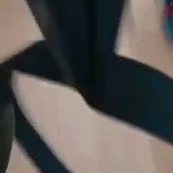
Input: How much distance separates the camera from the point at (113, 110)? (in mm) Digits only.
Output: 93
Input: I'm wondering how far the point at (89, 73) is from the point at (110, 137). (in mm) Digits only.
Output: 193
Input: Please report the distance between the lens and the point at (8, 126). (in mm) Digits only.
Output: 101
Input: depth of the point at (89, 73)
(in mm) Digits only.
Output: 85
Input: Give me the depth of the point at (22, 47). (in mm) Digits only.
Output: 308
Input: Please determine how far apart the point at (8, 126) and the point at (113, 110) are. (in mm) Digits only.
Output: 35
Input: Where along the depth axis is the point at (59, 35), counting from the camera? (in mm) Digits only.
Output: 82
